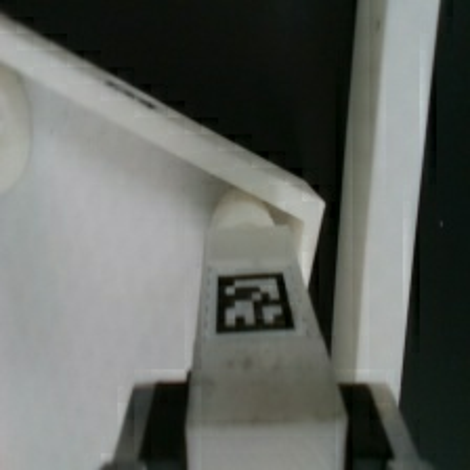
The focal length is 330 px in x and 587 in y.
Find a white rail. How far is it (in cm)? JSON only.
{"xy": [378, 147], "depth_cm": 12.8}
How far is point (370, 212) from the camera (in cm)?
13.1
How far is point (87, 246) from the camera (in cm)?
15.5
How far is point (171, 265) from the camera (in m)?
0.158
